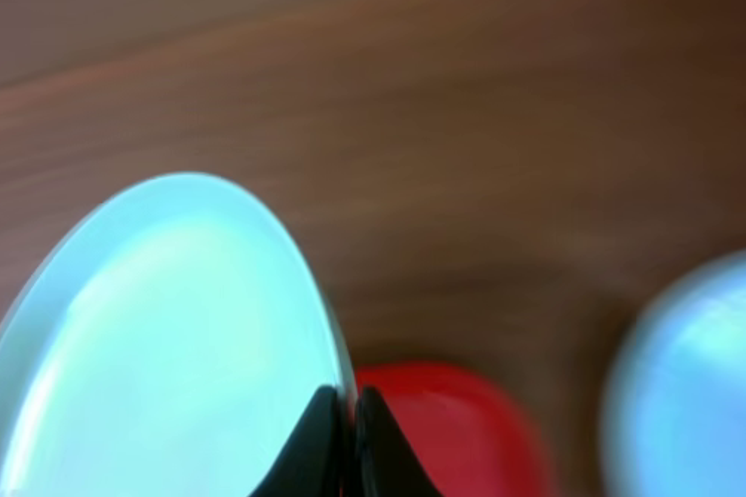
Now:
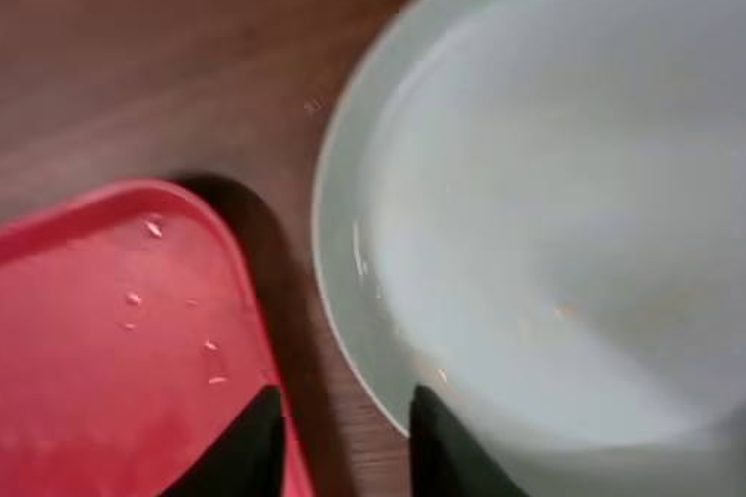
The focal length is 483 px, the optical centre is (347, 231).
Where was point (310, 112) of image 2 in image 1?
[598, 339]
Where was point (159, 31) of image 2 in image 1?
[468, 251]
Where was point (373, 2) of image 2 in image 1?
[655, 269]
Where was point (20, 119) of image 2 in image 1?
[324, 290]
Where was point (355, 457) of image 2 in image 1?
out of view
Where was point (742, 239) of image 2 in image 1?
out of view
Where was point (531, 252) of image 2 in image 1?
out of view
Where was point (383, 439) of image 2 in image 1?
out of view
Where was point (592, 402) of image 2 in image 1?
out of view
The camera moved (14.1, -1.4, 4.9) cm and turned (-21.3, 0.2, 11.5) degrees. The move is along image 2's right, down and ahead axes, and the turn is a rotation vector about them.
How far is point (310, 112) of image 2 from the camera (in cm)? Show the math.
Match in image 1: (598, 339)
Lens distortion: small
With the camera's turn undone = (598, 339) rotated by (21.3, -0.2, -11.5) degrees = (596, 106)
Disparity in x = 596 − 310 = 286 px
Pixels from centre = 596 − 347 = 249 px
Depth = (focal length × move right − pixels from centre × move ahead) / disparity = (483 × 14.1 − 249 × 4.9) / 286 = (6810.3 − 1220.1) / 286 = 5590.2 / 286 = 19.5 cm
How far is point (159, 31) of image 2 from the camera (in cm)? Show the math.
Match in image 1: (468, 251)
Lens distortion: small
With the camera's turn undone = (468, 251) rotated by (21.3, -0.2, -11.5) degrees = (457, 40)
Disparity in x = 457 − 159 = 298 px
Pixels from centre = 457 − 347 = 110 px
Depth = (focal length × move right − pixels from centre × move ahead) / disparity = (483 × 14.1 − 110 × 4.9) / 298 = (6810.3 − 539) / 298 = 6271.3 / 298 = 21.0 cm
